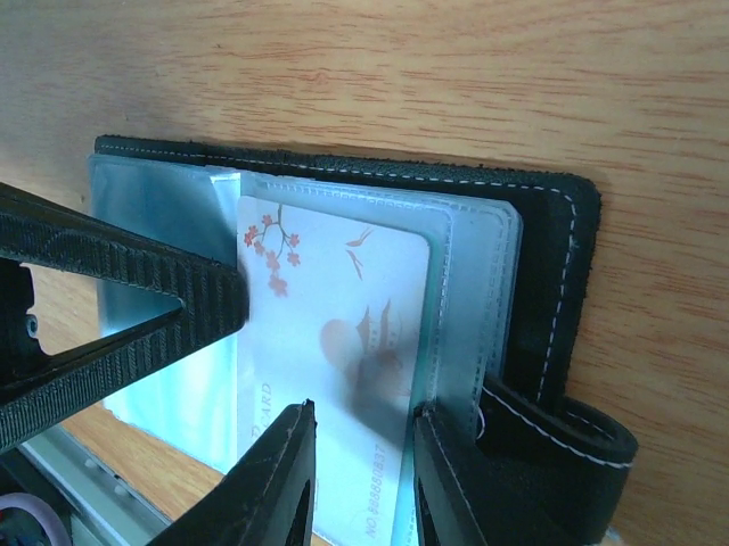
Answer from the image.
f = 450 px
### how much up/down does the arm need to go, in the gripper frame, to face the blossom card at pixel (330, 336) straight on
Up 1.4 centimetres.

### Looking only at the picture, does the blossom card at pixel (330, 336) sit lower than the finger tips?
No.

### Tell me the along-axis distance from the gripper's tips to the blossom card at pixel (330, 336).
Approx. 1.4 centimetres.

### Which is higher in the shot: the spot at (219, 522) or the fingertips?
The fingertips.

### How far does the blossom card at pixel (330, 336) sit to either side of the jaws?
Left 0.8 centimetres.

